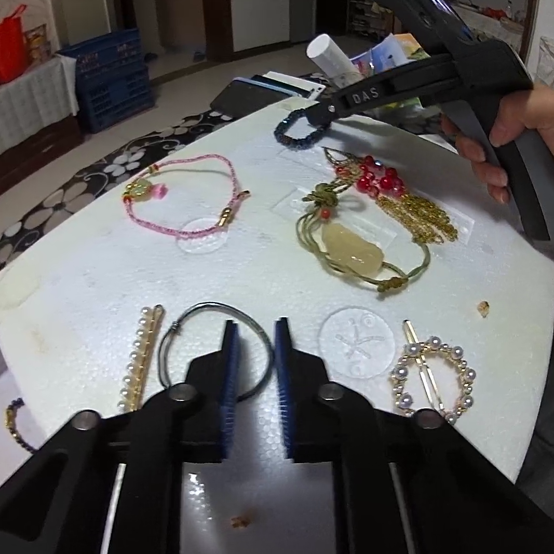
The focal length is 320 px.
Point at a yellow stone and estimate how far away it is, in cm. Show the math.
Pixel: (347, 248)
Edges: (321, 233), (381, 267)
Apparent size = √((381 - 321)² + (267 - 233)²) = 69 px
True size ≈ 3.5 cm
Distance = focal length × true size / apparent size = 320 × 3.5 / 69 = 16.2 cm
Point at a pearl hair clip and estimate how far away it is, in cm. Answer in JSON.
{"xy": [416, 351], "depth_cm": 11.7}
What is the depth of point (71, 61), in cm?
107.6
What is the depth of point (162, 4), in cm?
235.6
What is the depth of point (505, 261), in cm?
15.2
